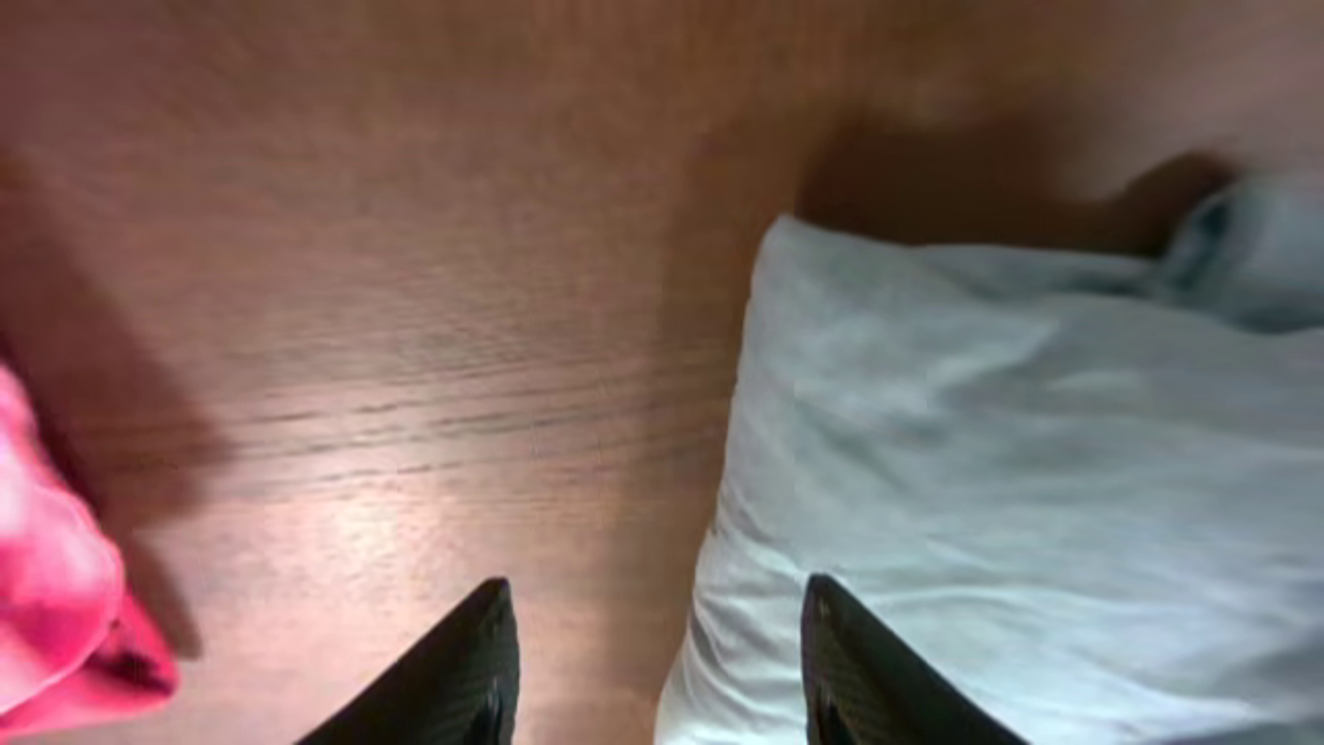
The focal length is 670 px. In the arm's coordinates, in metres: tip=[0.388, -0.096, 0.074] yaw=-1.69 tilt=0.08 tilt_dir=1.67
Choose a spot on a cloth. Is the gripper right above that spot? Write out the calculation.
Cloth: at (85, 654)
Spot straight below the gripper: (685, 360)
Error right in the image: about -0.168 m
Error up in the image: about -0.086 m
Image right, in the arm's axes = (cos(yaw), sin(yaw)) = (cos(-1.69), sin(-1.69)) = (-0.119, -0.993)
Image up, in the arm's axes = (-sin(yaw), cos(yaw)) = (0.993, -0.119)
Move = error right * image right + error up * image up = -0.168 * (-0.119, -0.993) + (-0.086) * (0.993, -0.119) = (-0.065, 0.177) m
Goal = tip + move = (0.388, -0.096) + (-0.065, 0.177) = (0.323, 0.081) m
Length of the move = sqrt((-0.065)^2 + 0.177^2) = 0.189 m
Lined up (within 0.02 m)? 0.189 >= 0.02, so no
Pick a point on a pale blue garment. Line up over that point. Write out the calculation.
Pale blue garment: at (1027, 437)
Spot straight below the gripper: (685, 360)
Error right in the image: about 0.069 m
Error up in the image: about 0.001 m
Image right, in the arm's axes = (cos(yaw), sin(yaw)) = (cos(-1.69), sin(-1.69)) = (-0.119, -0.993)
Image up, in the arm's axes = (-sin(yaw), cos(yaw)) = (0.993, -0.119)
Move = error right * image right + error up * image up = 0.069 * (-0.119, -0.993) + 0.001 * (0.993, -0.119) = (-0.007, -0.069) m
Goal = tip + move = (0.388, -0.096) + (-0.007, -0.069) = (0.381, -0.165) m
Length of the move = sqrt((-0.007)^2 + (-0.069)^2) = 0.069 m
Lined up to begin with (within 0.02 m)? 0.069 >= 0.02, so no
